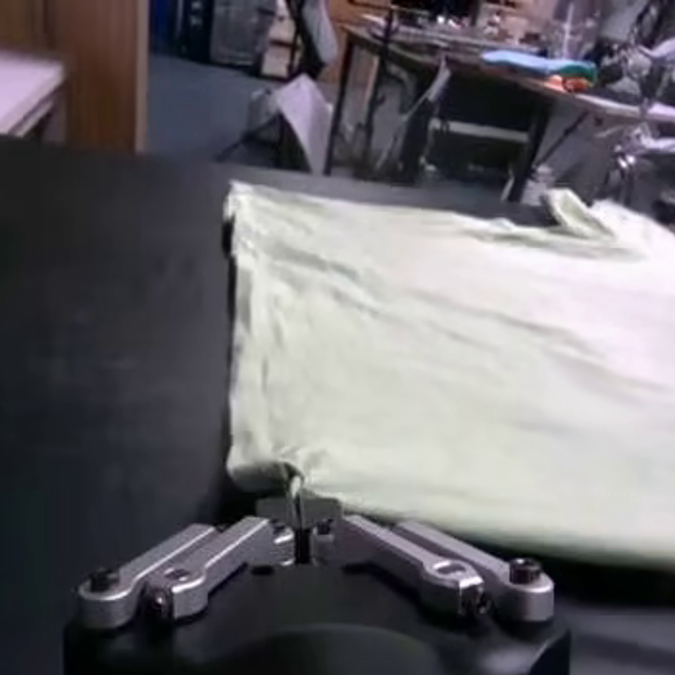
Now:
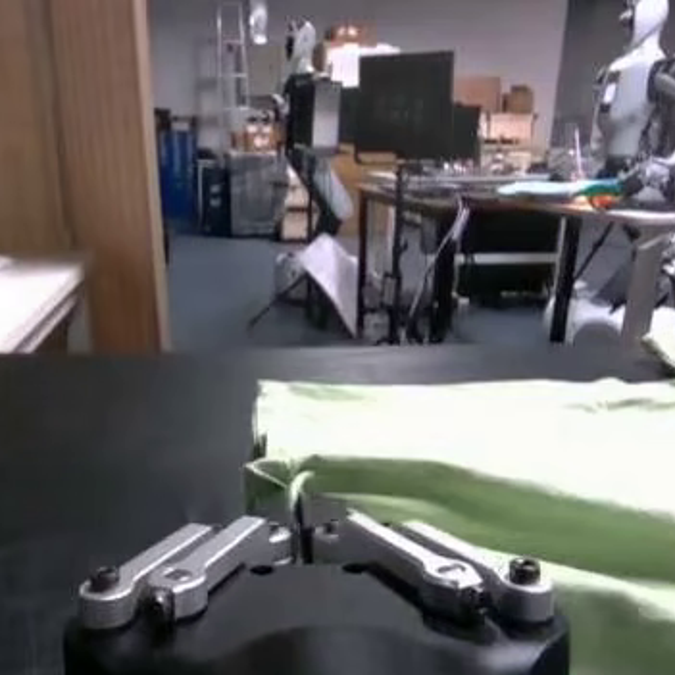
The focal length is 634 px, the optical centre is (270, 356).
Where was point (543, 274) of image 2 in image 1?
[512, 153]
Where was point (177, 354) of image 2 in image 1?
[156, 157]
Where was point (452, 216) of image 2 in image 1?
[432, 75]
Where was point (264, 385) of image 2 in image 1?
[234, 185]
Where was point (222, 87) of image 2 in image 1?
out of view
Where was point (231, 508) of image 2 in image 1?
[196, 269]
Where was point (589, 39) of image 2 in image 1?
out of view
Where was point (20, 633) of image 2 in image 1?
[44, 319]
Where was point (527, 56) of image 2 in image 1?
out of view
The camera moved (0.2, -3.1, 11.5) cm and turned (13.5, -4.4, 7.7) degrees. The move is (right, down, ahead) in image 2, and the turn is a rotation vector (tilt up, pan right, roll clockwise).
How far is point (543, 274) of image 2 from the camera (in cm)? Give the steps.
Match in image 1: (512, 153)
Lens distortion: small
Corrected for the turn = (512, 153) rotated by (-13.5, 4.4, -7.7) degrees = (536, 272)
Shift in x = 536 - 543 = -7 px, too small to triangulate
Depth by eye ≈ 383.8 cm
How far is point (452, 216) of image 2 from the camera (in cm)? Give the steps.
Match in image 1: (432, 75)
Lens distortion: small
Corrected for the turn = (432, 75) rotated by (-13.5, 4.4, -7.7) degrees = (443, 215)
Shift in x = 443 - 452 = -9 px, too small to triangulate
Depth by eye ≈ 220.5 cm
